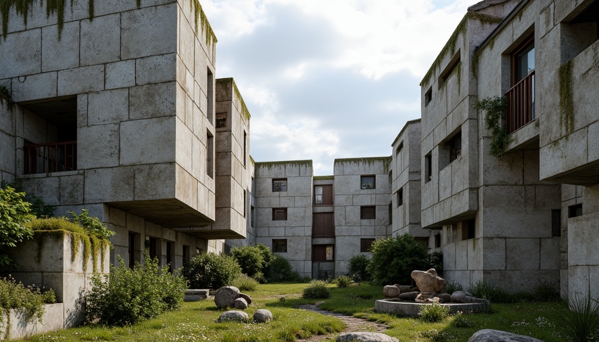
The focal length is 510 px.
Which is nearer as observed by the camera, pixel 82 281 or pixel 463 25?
pixel 82 281

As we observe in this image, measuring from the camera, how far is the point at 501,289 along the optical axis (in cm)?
1517

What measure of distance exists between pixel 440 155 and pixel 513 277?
6.34m

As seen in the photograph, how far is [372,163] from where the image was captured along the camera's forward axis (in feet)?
127

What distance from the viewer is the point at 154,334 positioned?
29.1 ft

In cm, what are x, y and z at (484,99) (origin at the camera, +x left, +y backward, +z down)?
(-565, -1595, -218)

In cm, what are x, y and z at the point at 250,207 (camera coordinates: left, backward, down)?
(352, -3632, 259)

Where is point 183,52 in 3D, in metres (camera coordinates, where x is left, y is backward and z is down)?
(3.46, -14.94, -3.54)

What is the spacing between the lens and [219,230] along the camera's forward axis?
72.3 feet

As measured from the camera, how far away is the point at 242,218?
24374 mm

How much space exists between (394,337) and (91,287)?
6649 mm

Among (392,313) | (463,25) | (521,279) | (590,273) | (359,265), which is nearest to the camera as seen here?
(590,273)

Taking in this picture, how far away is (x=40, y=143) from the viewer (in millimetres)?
15696

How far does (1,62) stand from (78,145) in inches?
153

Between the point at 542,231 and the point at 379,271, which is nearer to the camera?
the point at 542,231

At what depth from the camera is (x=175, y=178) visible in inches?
543

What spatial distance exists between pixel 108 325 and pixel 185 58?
26.8 ft

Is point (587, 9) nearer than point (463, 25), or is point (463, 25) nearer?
point (587, 9)

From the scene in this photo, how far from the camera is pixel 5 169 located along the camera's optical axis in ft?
45.8

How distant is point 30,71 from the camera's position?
14830mm

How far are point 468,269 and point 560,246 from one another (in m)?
2.97

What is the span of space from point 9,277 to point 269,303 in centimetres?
800

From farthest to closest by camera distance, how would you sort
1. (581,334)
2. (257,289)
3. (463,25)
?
(257,289), (463,25), (581,334)
